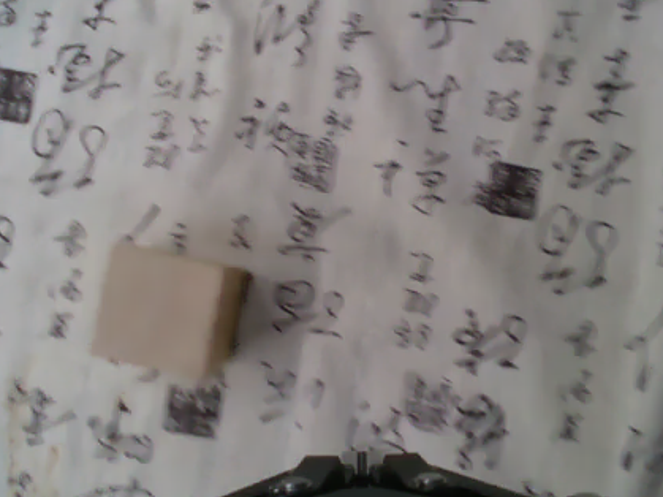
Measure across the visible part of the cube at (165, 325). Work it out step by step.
True span ≈ 5.7 cm
Edges: (156, 367), (181, 257)
Span in the image = √((181 − 156)² + (367 − 257)²) = 113 px
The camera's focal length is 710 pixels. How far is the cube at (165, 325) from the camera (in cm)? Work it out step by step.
Depth = focal length × true span ÷ span in the image = 710 × 5.7 ÷ 113 = 35.8 cm
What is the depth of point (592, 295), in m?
0.417
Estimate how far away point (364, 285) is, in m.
0.420
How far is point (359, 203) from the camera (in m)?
0.421
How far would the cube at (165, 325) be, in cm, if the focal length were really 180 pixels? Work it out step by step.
Depth = focal length × true span ÷ span in the image = 180 × 5.7 ÷ 113 = 9.1 cm
